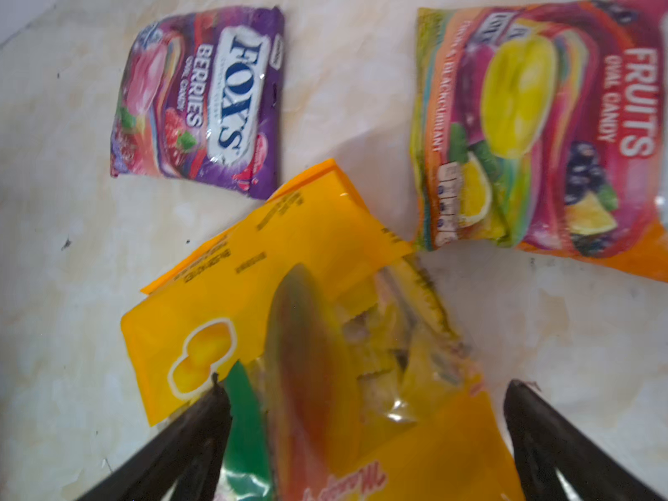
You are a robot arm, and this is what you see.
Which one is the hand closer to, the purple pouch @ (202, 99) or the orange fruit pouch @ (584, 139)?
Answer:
the orange fruit pouch
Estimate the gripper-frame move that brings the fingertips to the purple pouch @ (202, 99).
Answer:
0.110 m to the left / 0.080 m up / 0.153 m forward
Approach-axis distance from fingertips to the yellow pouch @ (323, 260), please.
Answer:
0.042 m
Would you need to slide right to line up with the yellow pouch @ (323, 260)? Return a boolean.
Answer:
false
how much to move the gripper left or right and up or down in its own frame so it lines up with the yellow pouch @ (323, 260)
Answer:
0.017 m to the left / 0.025 m up
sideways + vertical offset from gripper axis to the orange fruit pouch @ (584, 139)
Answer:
0.092 m to the right / 0.069 m up
